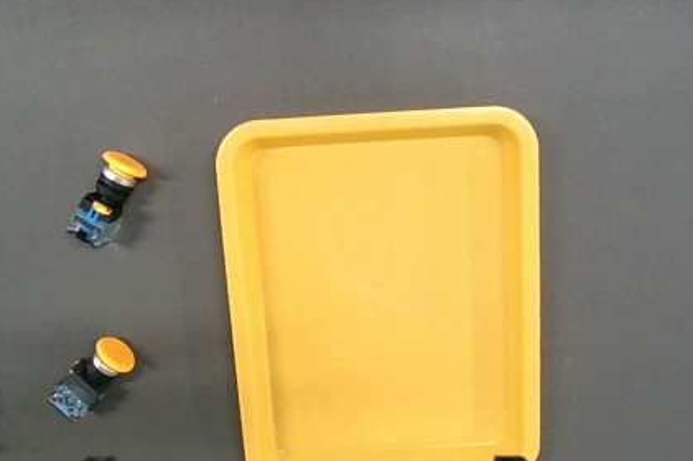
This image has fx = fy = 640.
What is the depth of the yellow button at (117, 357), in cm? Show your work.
True size ≈ 3.7 cm
Edge pixels: (104, 337), (127, 372)
Size in pixels = √((127 - 104)² + (372 - 337)²) = 42 px
Depth = focal length · true size / size in pixels = 640 · 3.7 / 42 = 56.4 cm
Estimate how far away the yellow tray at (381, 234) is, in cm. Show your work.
True size ≈ 26.4 cm
Edge pixels: (230, 308), (539, 292)
Size in pixels = √((539 - 230)² + (308 - 292)²) = 309 px
Depth = focal length · true size / size in pixels = 640 · 26.4 / 309 = 54.7 cm
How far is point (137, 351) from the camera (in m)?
0.592
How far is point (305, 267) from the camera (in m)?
0.566
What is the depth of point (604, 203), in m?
0.550
